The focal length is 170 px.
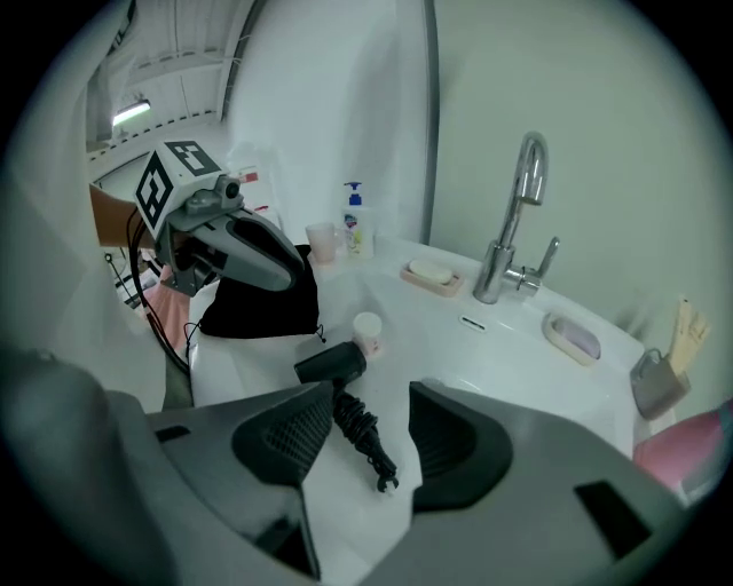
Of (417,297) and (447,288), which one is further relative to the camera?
(417,297)

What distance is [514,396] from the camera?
0.228 meters

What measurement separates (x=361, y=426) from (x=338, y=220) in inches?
24.70

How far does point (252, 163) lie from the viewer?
0.848 metres

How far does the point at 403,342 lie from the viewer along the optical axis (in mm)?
378

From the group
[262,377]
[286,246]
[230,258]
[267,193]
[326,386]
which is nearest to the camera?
[326,386]

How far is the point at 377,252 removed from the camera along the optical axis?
477 millimetres

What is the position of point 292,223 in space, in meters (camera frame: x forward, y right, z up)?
(0.990, -0.464, 0.454)

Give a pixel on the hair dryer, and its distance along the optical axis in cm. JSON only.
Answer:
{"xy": [333, 364], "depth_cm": 27.8}

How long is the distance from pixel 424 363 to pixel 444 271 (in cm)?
19.5

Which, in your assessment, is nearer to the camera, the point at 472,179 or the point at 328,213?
the point at 472,179

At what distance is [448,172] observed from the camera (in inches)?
15.31

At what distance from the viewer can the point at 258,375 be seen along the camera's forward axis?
285 mm

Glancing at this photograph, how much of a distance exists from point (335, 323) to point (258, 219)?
290mm

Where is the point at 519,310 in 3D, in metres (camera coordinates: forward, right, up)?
(0.254, 0.278, -0.027)

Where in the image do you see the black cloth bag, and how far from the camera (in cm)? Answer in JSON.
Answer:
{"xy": [262, 301], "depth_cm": 33.3}

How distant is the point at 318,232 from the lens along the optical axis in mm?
425

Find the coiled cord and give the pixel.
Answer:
(364, 445)

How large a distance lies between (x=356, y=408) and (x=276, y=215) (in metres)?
1.315

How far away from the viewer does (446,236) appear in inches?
19.04
